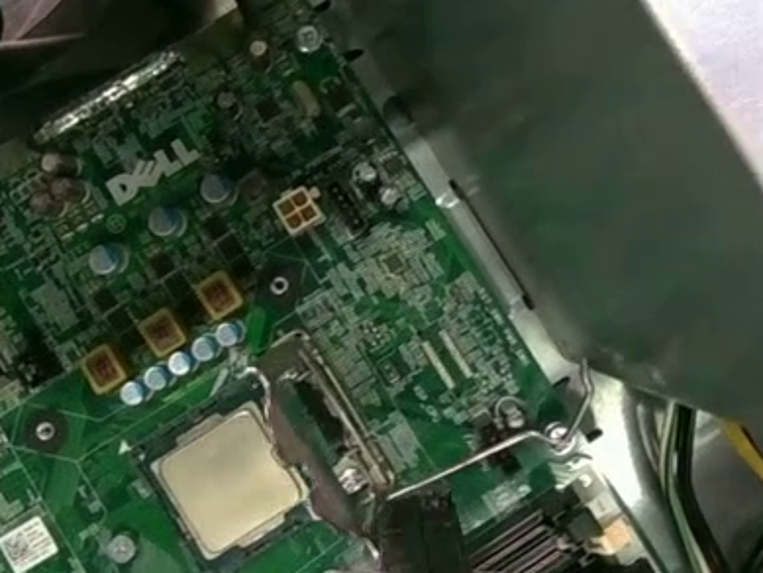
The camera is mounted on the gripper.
If this photo were rotated 180 degrees, would the grey power supply end up to the right or left of the cpu?
left

To make the grey power supply as far from the camera as the cpu, which way would the grey power supply need to move, away from the camera or toward the camera?
away from the camera

Drag the cpu horizontally toward the nearest side edge of the frame. Which of its sides is at the back, left or right?
right

Would the lens need a shorter focus distance for the thin metal socket lever than for the grey power supply?
no

